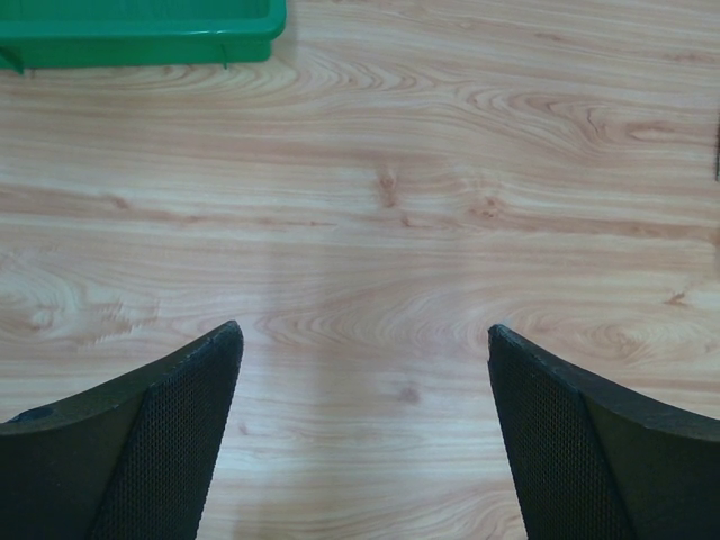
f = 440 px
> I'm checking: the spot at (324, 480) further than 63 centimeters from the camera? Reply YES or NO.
NO
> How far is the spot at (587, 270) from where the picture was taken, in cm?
Roughly 38.4 centimeters.
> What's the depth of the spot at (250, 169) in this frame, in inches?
Somewhere near 13.8 inches.
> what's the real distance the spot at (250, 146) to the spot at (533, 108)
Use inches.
I get 9.9 inches.
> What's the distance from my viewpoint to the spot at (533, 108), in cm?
It's about 39.3 centimeters away.
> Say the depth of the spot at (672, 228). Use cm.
It's about 40.1 centimeters away.
